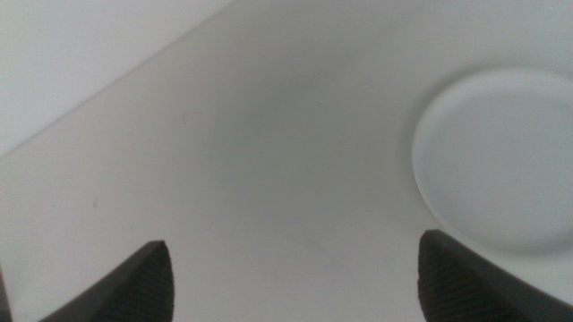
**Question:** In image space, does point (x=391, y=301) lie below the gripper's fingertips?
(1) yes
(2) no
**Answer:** 1

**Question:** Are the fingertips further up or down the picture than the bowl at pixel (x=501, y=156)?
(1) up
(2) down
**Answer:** 2

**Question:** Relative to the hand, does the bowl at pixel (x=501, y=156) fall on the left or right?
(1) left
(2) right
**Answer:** 2

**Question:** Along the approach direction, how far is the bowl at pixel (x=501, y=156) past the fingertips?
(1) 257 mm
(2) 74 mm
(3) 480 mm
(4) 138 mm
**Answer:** 1

